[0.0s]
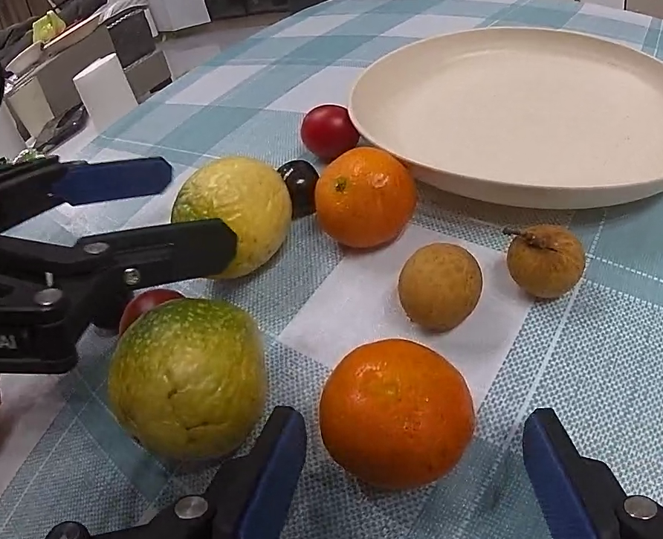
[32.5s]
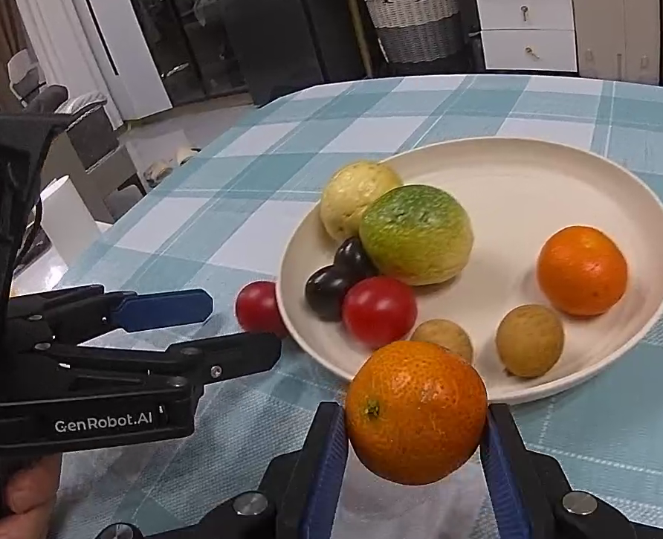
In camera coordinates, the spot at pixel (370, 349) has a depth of 202 millimeters.
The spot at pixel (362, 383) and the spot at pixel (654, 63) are 1598 millimeters apart.
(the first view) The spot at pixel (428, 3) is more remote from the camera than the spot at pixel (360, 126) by 244 millimeters.
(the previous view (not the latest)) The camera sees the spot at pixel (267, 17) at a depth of 2324 millimeters.
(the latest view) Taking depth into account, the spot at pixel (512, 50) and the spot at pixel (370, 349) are 1580 millimeters apart.
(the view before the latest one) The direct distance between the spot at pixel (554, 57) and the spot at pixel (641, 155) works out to 119 millimeters.
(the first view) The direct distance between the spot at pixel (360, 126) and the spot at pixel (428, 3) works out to 352 millimeters.
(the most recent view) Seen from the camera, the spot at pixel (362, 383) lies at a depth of 114 millimeters.
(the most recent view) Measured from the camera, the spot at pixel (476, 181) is 273 millimeters away.
